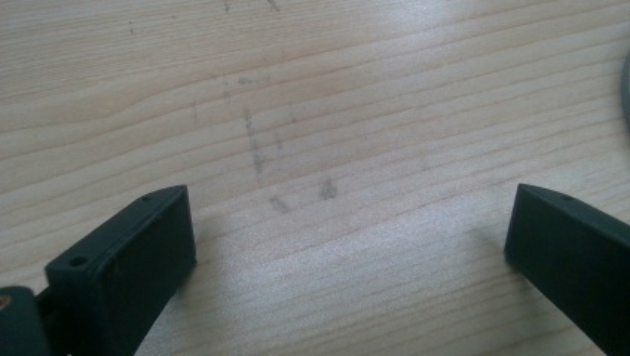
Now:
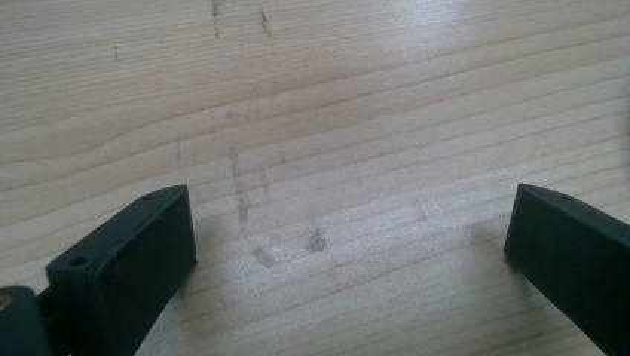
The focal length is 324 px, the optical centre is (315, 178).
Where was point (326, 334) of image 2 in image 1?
[340, 270]
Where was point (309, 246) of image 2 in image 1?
[322, 194]
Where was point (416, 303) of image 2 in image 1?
[423, 242]
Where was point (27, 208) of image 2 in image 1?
[55, 166]
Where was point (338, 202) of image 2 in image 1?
[347, 156]
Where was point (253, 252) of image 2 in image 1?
[269, 200]
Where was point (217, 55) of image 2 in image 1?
[228, 28]
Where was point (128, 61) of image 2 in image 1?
[143, 35]
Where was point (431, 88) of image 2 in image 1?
[431, 55]
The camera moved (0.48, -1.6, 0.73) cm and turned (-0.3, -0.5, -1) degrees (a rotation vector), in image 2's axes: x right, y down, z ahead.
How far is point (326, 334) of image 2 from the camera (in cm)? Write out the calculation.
Same point in image 1: (340, 270)
Lens distortion: small
With the camera's turn undone = (340, 270) rotated by (0.3, 0.5, 1) degrees = (341, 269)
Parallax in y = 269 − 334 = -65 px
Pixels from centre = 269 − 178 = 91 px
Depth = (focal length × move down − pixels from centre × move ahead) ÷ parallax = (324 × (-1.6) − 91 × 0.73) ÷ (-65) = (-518.4 − 66.43) ÷ (-65) = -584.83 ÷ (-65) = 9.0 cm
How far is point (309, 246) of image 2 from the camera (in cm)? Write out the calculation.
Same point in image 1: (322, 194)
Lens distortion: small
With the camera's turn undone = (322, 194) rotated by (0.3, 0.5, 1) degrees = (325, 192)
Parallax in y = 192 − 246 = -54 px
Pixels from centre = 192 − 178 = 14 px
Depth = (focal length × move down − pixels from centre × move ahead) ÷ parallax = (324 × (-1.6) − 14 × 0.73) ÷ (-54) = (-518.4 − 10.22) ÷ (-54) = -528.62 ÷ (-54) = 9.8 cm
